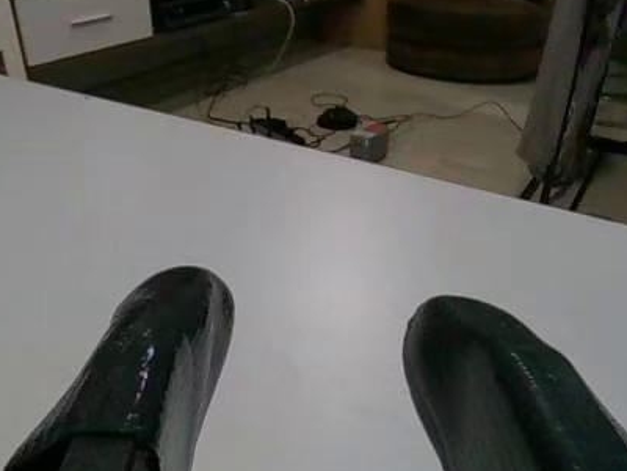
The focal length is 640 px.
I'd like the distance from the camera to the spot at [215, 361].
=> The depth is 86 millimetres.
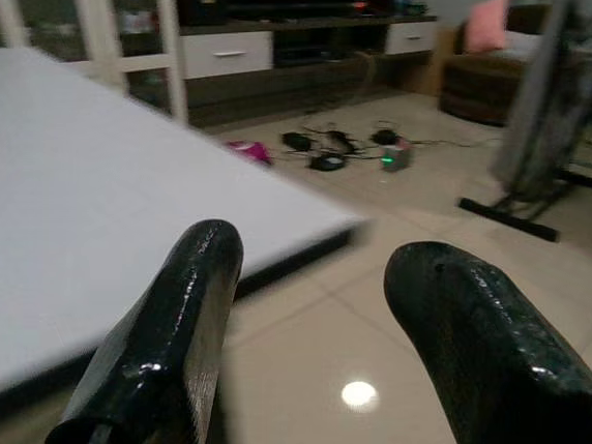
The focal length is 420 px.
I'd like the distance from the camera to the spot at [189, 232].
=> The depth is 93 millimetres.
